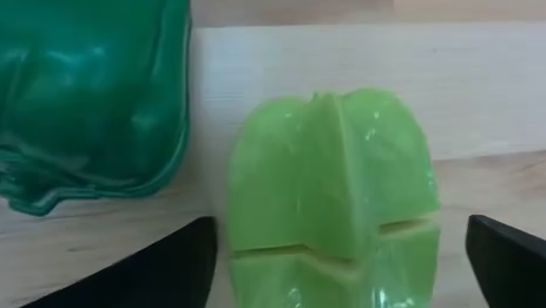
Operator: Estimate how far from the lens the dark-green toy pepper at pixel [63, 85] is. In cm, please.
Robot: 6.3 centimeters.
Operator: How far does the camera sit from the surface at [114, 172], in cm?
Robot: 7.5 centimeters.
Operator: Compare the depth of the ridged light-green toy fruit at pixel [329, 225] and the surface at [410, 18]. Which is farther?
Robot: The surface at [410, 18].
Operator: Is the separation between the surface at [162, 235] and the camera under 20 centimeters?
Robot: Yes.
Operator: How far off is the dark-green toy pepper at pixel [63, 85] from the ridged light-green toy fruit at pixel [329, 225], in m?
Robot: 0.052 meters.
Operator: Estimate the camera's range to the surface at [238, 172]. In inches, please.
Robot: 3.1 inches.
